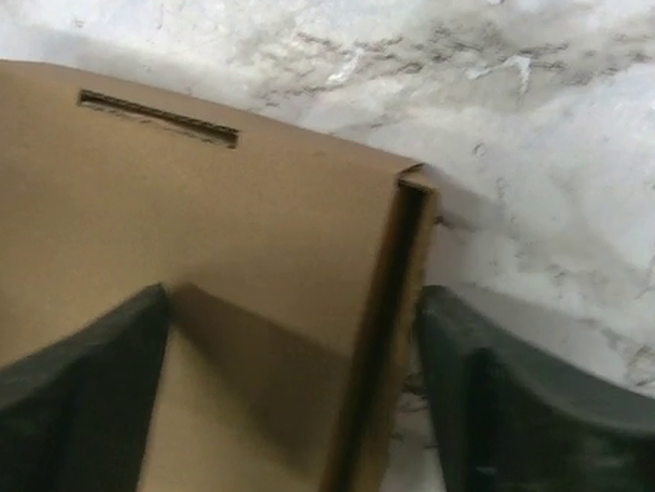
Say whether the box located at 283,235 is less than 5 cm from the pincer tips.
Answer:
Yes.
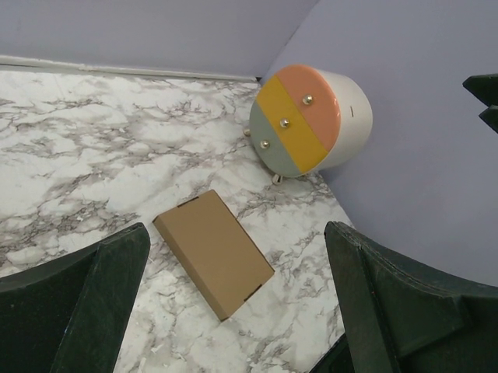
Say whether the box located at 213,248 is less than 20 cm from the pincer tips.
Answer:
No.
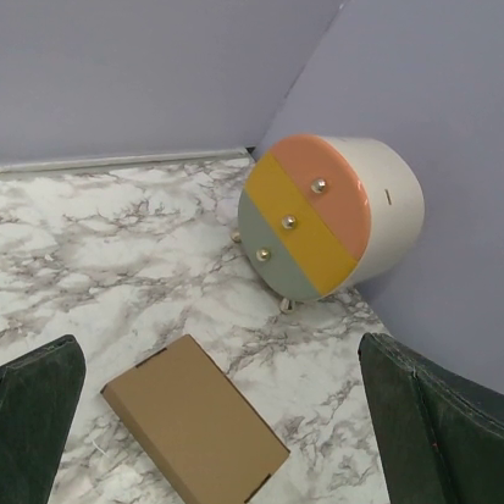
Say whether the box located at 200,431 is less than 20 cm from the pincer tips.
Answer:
No.
